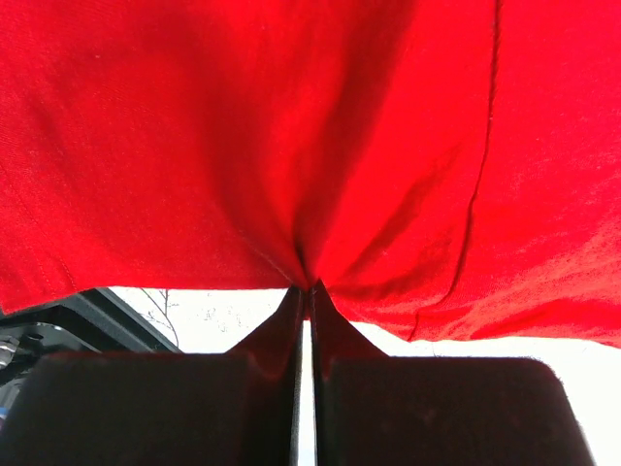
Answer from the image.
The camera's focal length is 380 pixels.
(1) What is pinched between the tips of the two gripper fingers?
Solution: The edge of the fabric
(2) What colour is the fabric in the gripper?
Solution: Bright red
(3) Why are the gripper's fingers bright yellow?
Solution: The gripper's fingers aren't yellow; they look dark, nearly black.
(4) Is the spot at <288, 441> farther from the camera than the spot @ <291, 136>, or is it the other way around?
Solution: The spot @ <291, 136>.
